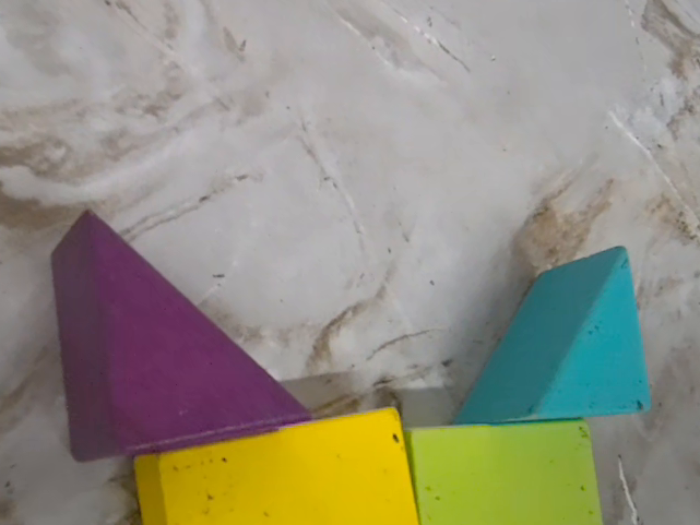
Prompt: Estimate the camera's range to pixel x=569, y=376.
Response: 18.6 centimeters

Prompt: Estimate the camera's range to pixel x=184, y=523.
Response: 13.5 centimeters

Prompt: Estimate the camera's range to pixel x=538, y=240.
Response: 23.6 centimeters

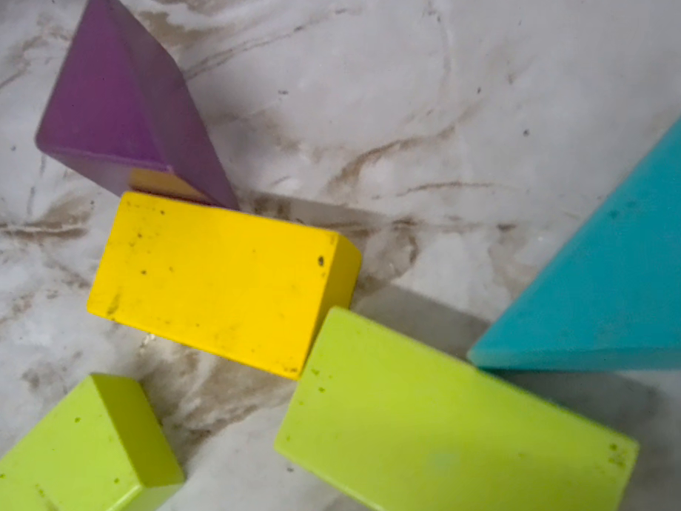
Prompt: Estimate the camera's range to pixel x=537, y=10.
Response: 11.9 centimeters

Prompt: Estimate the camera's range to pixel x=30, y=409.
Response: 14.1 centimeters

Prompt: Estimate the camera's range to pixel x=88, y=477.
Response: 10.9 centimeters

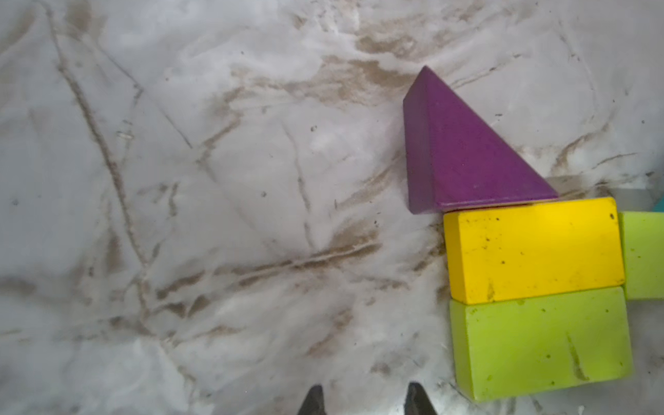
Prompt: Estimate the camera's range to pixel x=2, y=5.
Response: 12.9 centimeters

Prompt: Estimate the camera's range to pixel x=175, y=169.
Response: 12.7 centimeters

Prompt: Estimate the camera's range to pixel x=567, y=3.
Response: 13.6 centimeters

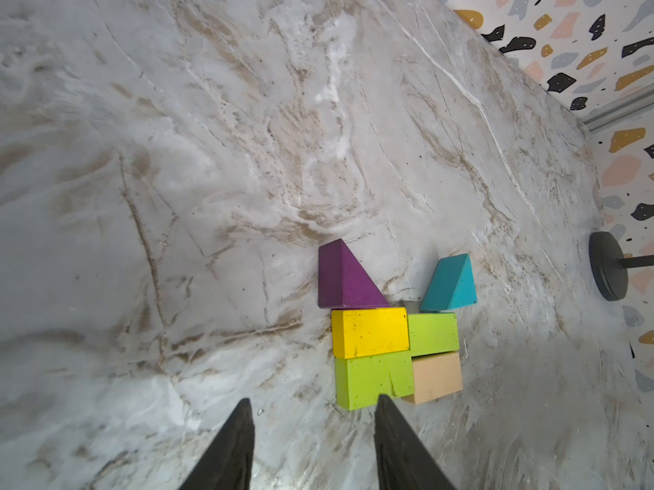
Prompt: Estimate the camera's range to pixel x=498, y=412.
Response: 27.8 centimeters

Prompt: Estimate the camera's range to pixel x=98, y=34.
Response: 15.0 centimeters

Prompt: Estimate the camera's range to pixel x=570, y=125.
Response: 55.1 centimeters

